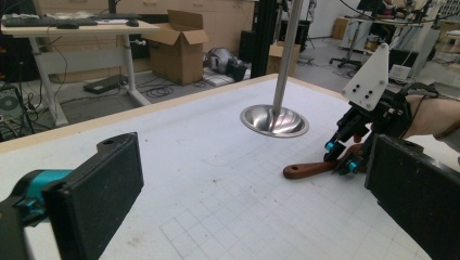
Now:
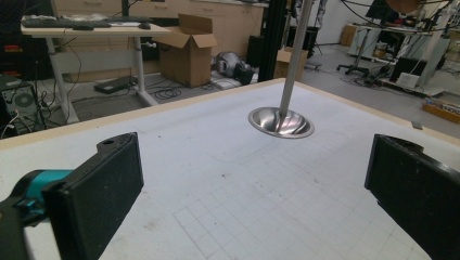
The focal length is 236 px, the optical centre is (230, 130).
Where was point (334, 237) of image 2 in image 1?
[334, 245]
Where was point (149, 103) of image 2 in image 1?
[140, 103]
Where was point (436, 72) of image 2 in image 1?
[427, 63]
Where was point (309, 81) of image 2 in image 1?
[302, 76]
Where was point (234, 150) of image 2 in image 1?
[226, 152]
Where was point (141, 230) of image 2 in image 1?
[125, 247]
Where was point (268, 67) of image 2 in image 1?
[260, 63]
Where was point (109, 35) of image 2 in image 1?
[96, 33]
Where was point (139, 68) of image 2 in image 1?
[129, 67]
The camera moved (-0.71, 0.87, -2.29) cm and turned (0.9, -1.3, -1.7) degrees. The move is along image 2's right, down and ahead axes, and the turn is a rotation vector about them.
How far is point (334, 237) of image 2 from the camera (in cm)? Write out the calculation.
Match in image 1: (334, 245)
Lens distortion: small
Without the rotation = (334, 245) rotated by (-0.9, 1.3, 1.7) degrees = (338, 254)
Parallax in y = 254 - 237 = 17 px
Pixels from centre = 254 - 130 = 124 px
Depth = (focal length · move down - pixels from centre · move ahead) / parallax = (236 · 0.87 - 124 · (-2.29)) / 17 = (205.32 - (-283.96)) / 17 = 489.28 / 17 = 28.8 cm
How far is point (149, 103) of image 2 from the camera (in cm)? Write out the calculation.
Match in image 1: (140, 103)
Lens distortion: small
Without the rotation = (140, 103) rotated by (-0.9, 1.3, 1.7) degrees = (147, 104)
Parallax in x = 147 - 149 = -2 px, too small to triangulate
Depth by eye ≈ 197.0 cm
